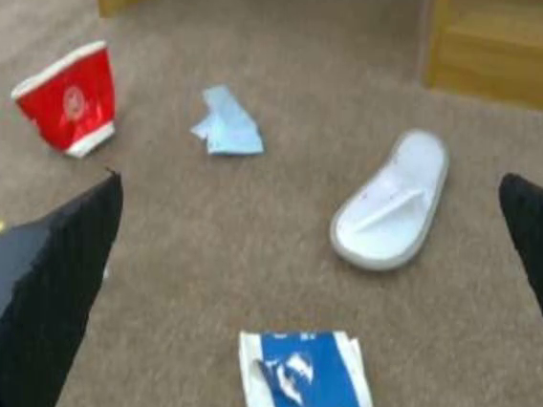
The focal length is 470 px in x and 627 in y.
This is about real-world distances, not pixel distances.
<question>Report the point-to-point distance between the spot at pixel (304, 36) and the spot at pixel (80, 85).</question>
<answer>463 millimetres</answer>
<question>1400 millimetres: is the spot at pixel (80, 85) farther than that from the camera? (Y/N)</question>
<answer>N</answer>
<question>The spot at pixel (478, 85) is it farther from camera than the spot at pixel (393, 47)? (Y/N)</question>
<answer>N</answer>
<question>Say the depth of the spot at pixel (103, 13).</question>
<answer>1002 millimetres</answer>
